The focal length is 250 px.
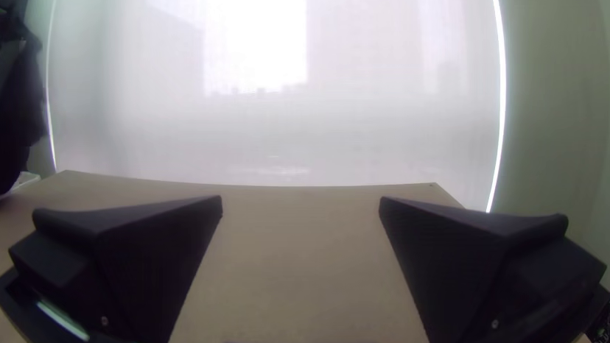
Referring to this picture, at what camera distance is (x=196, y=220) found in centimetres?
8.3

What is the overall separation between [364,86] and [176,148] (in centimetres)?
57.3

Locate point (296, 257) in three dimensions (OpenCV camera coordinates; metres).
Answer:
(-0.011, 0.116, 0.328)

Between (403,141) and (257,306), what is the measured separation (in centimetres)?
56.2

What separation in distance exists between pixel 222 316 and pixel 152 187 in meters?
0.451

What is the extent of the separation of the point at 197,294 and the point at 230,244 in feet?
0.367

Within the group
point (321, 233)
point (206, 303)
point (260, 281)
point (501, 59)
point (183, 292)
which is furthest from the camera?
point (501, 59)

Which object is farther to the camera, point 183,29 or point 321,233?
point 183,29

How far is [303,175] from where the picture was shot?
2.280 feet

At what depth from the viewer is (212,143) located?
2.251ft

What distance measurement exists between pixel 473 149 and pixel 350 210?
0.480 metres

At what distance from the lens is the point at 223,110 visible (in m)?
0.655

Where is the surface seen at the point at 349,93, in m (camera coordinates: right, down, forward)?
(0.115, -0.197, 0.619)

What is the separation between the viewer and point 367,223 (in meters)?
0.407

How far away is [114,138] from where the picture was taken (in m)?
0.708

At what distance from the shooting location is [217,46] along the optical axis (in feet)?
1.964

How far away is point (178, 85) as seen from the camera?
2.099ft

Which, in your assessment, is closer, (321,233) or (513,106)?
(321,233)

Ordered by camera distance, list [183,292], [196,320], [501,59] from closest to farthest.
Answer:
[183,292] → [196,320] → [501,59]

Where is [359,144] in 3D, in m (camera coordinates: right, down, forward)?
(0.146, -0.070, 0.659)

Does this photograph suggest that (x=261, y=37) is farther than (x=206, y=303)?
Yes

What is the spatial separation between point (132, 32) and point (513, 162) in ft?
4.394

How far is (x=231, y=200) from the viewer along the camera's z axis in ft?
1.640
